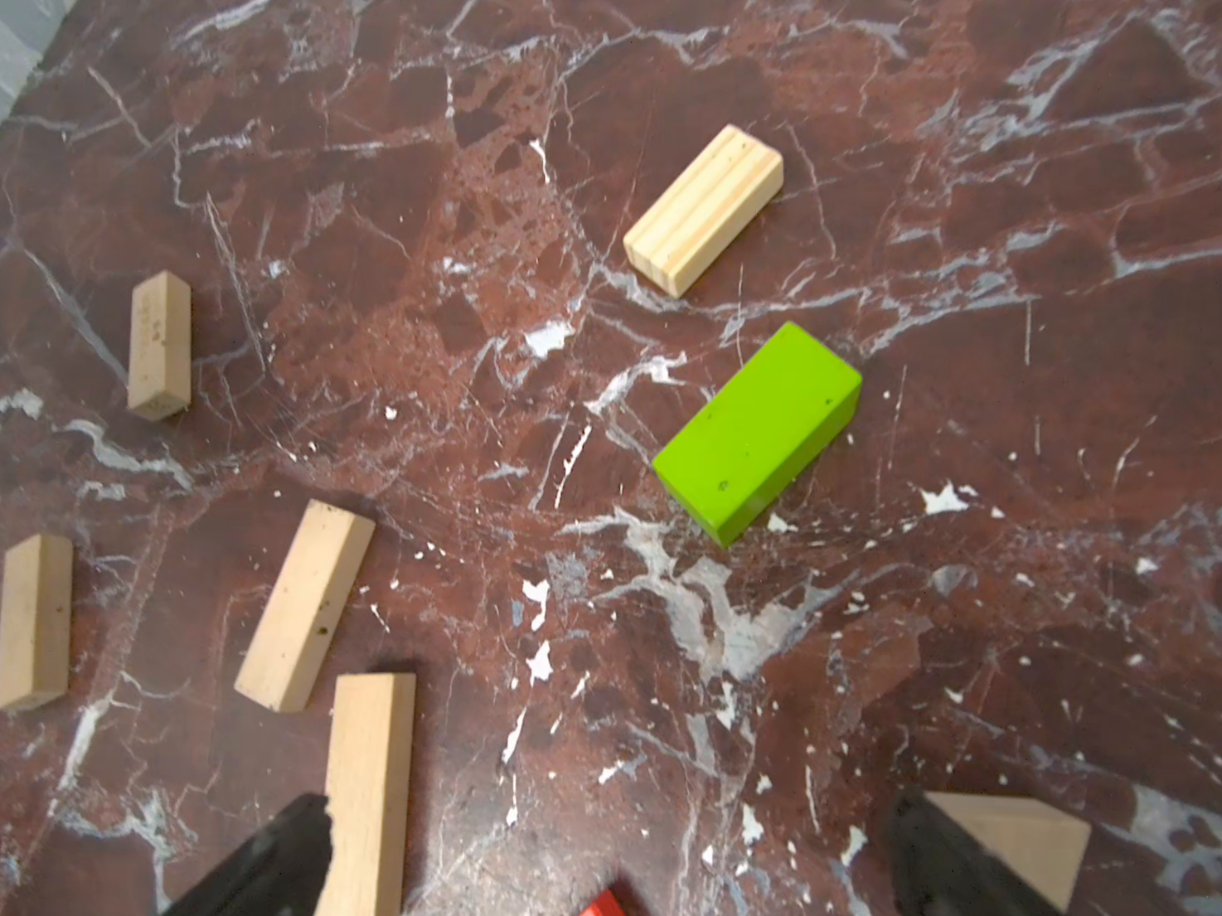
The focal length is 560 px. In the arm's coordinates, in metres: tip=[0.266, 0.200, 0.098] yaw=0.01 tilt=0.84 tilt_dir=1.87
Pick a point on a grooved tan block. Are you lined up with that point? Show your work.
Grooved tan block: at (703, 212)
Where the gripper would land if it went straight down: (685, 764)
Gap right in the picture ≈ 0.019 m
Gap up in the picture ≈ 0.184 m
Picture right, in the arm's axes = (cos(yaw), sin(yaw)) = (cos(0.01), sin(0.01)) = (1.000, 0.010)
Picture up, in the arm's axes = (-sin(yaw), cos(yaw)) = (-0.010, 1.000)
Move = gap right × picture right + gap up × picture up = 0.019 × (1.000, 0.010) + 0.184 × (-0.010, 1.000) = (0.017, 0.184) m
Goal = tip + move = (0.266, 0.200) + (0.017, 0.184) = (0.283, 0.384) m
Distance to move = √(0.017² + 0.184²) = 0.185 m
Lined up (within 0.02 m)? 0.185 ≥ 0.02, so no
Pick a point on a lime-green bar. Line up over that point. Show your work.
Lime-green bar: at (758, 436)
Where the gripper would land if it went straight down: (685, 764)
Gap right in the picture ≈ 0.032 m
Gap up in the picture ≈ 0.089 m
Picture right, in the arm's axes = (cos(yaw), sin(yaw)) = (cos(0.01), sin(0.01)) = (1.000, 0.010)
Picture up, in the arm's axes = (-sin(yaw), cos(yaw)) = (-0.010, 1.000)
Move = gap right × picture right + gap up × picture up = 0.032 × (1.000, 0.010) + 0.089 × (-0.010, 1.000) = (0.031, 0.089) m
Goal = tip + move = (0.266, 0.200) + (0.031, 0.089) = (0.297, 0.289) m
Distance to move = √(0.031² + 0.089²) = 0.094 m
Lined up before the move (within 0.02 m)? 0.094 ≥ 0.02, so no
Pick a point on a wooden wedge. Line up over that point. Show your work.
Wooden wedge: at (1035, 848)
Where the gripper would land if it went straight down: (685, 764)
Gap right in the picture ≈ 0.085 m
Gap up in the picture ≈ -0.013 m
Picture right, in the arm's axes = (cos(yaw), sin(yaw)) = (cos(0.01), sin(0.01)) = (1.000, 0.010)
Picture up, in the arm's axes = (-sin(yaw), cos(yaw)) = (-0.010, 1.000)
Move = gap right × picture right + gap up × picture up = 0.085 × (1.000, 0.010) + (-0.013) × (-0.010, 1.000) = (0.085, -0.012) m
Goal = tip + move = (0.266, 0.200) + (0.085, -0.012) = (0.351, 0.188) m
Distance to move = √(0.085² + (-0.012)²) = 0.086 m
Lined up before the move (within 0.02 m)? 0.086 ≥ 0.02, so no
